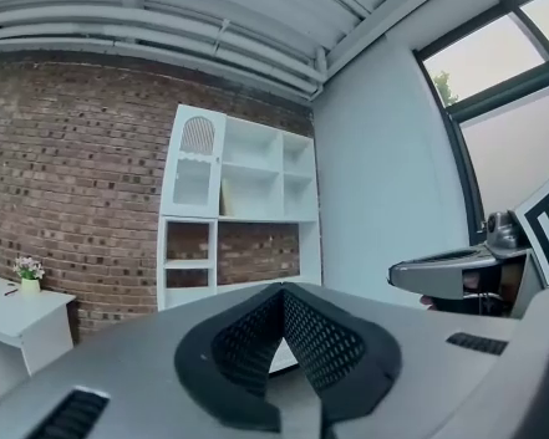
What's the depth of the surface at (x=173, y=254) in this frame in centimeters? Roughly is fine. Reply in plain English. That's 118 cm.
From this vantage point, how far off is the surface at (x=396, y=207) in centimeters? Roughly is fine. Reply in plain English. Looks like 113 cm.
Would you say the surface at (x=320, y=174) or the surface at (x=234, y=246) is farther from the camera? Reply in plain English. The surface at (x=320, y=174).
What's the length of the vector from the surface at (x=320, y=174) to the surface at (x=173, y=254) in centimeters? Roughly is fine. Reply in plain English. Around 143 cm, point to point.
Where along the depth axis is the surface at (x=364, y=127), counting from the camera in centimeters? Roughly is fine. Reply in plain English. 130 cm, roughly.
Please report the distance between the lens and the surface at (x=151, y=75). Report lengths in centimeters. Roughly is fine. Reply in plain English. Roughly 110 cm.
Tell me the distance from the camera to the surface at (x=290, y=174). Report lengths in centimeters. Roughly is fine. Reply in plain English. The camera is 127 cm from the surface at (x=290, y=174).
